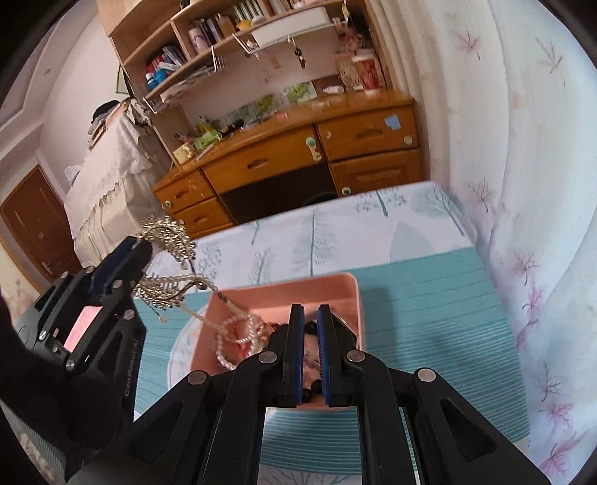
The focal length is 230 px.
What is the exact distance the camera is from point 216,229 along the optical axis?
1089mm

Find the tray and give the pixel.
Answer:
(351, 287)

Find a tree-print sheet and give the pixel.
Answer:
[336,231]

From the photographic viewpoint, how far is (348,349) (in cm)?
8.5

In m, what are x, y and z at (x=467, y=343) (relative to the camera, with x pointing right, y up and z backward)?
(0.161, -0.088, -0.180)

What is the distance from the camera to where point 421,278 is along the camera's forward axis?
0.820 ft

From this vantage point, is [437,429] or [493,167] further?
[493,167]

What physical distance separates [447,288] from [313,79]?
1.21m

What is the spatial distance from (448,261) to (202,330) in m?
0.31

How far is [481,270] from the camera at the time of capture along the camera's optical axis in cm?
22.2

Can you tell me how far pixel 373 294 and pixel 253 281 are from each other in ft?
0.59

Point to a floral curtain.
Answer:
(522,186)

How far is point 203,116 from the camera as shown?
3.632ft

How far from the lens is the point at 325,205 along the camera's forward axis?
1.343 ft

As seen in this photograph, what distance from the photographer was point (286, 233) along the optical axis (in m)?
0.39

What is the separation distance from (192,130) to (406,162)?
1244mm

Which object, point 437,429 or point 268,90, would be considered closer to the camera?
point 437,429

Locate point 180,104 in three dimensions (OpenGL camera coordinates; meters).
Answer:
(-0.801, 0.953, -1.027)

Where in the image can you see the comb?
(168, 234)

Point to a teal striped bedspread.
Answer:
[429, 310]

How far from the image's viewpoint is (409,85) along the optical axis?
1.793ft

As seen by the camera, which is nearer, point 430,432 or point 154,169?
point 430,432
